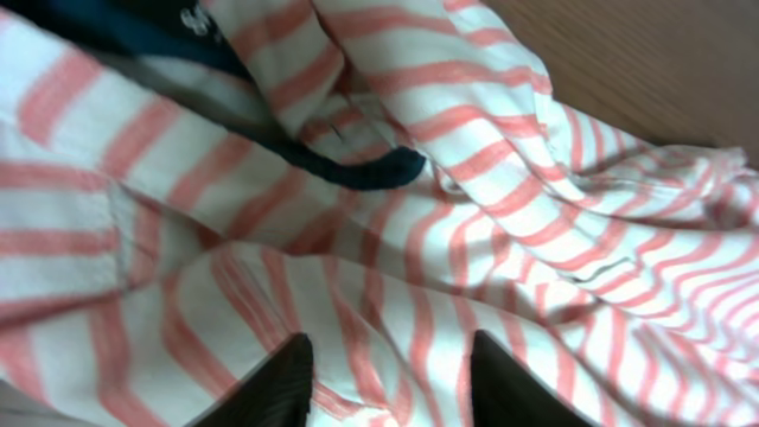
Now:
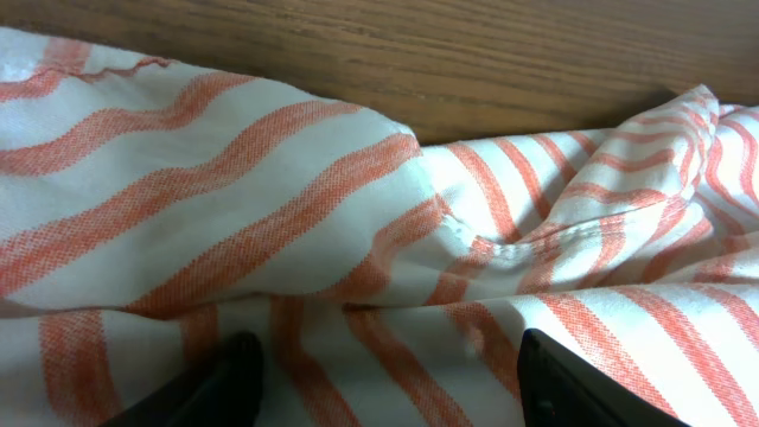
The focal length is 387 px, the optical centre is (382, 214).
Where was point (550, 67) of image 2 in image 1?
[659, 101]
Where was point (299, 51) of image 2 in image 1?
[517, 26]
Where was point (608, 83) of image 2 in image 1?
[693, 130]
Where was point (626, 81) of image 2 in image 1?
[706, 134]
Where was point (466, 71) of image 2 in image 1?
[605, 81]
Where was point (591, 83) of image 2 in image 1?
[681, 125]
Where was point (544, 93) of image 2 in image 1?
[648, 118]
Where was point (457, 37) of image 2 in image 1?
[608, 55]
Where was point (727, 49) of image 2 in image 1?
out of view
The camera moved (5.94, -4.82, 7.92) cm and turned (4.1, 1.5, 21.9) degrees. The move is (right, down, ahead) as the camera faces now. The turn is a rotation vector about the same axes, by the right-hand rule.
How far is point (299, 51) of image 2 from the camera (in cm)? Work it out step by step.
Same point in image 1: (517, 26)
Lens distortion: small
With the camera's turn undone = (517, 26) rotated by (-4.1, -1.5, -21.9) degrees = (430, 27)
Shift in x = 430 − 299 = 131 px
Pixels from centre = 430 − 382 = 48 px
Depth = (focal length × move right − pixels from centre × move ahead) / shift = (387 × 5.94 − 48 × 7.92) / 131 = (2298.78 − 380.16) / 131 = 1918.62 / 131 = 14.6 cm
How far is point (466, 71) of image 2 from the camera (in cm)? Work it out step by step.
Same point in image 1: (605, 81)
Lens distortion: small
With the camera's turn undone = (605, 81) rotated by (-4.1, -1.5, -21.9) degrees = (528, 44)
Shift in x = 528 − 466 = 62 px
Pixels from centre = 528 − 382 = 146 px
Depth = (focal length × move right − pixels from centre × move ahead) / shift = (387 × 5.94 − 146 × 7.92) / 62 = (2298.78 − 1156.32) / 62 = 1142.46 / 62 = 18.4 cm
